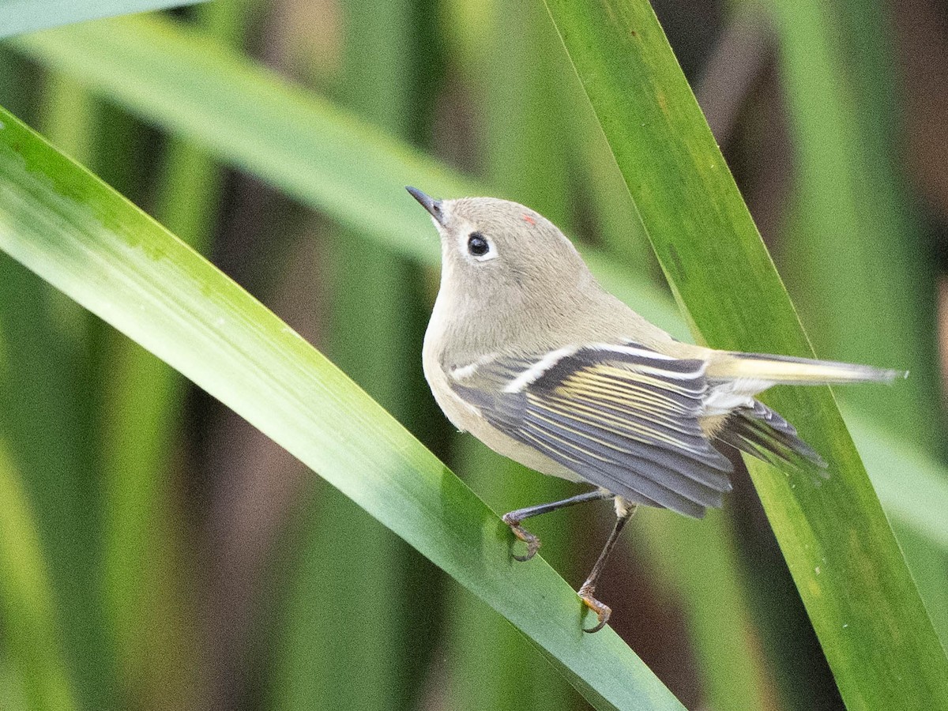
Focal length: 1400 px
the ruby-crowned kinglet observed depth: 9.7 inches
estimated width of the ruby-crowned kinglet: 1.6 inches
